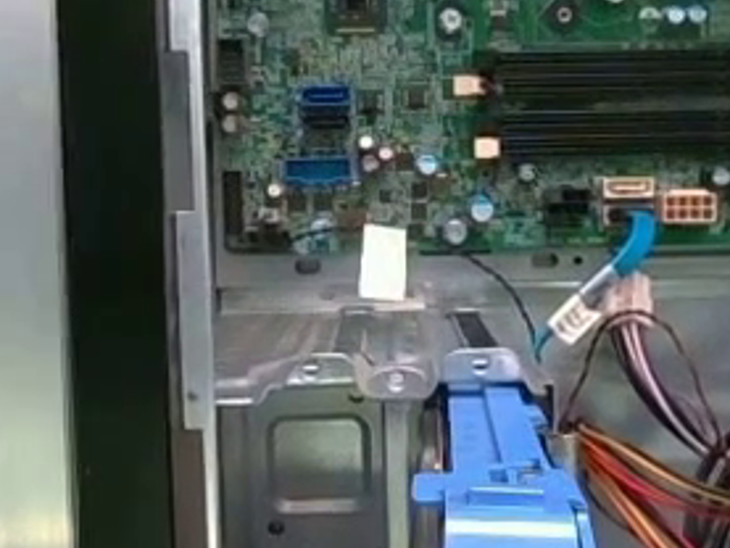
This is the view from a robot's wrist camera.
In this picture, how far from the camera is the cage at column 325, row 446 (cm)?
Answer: 38
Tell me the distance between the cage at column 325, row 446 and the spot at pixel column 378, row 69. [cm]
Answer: 14
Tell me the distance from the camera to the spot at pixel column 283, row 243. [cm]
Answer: 36
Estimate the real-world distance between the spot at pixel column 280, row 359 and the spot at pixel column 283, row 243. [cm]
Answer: 11
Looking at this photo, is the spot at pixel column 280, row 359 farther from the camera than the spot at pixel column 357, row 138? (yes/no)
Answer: No
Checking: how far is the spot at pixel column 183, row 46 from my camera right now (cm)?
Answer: 21
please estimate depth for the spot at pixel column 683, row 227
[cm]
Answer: 36
